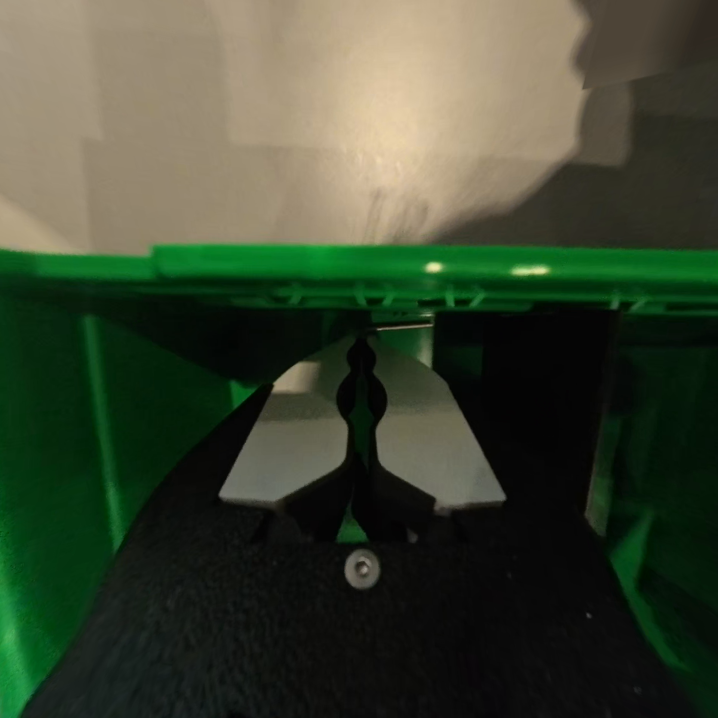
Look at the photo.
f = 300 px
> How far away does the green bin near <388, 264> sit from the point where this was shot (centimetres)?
5.2 cm
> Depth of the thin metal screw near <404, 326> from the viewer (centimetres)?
15.6 cm
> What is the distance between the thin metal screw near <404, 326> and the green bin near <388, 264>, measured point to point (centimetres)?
10.6 cm
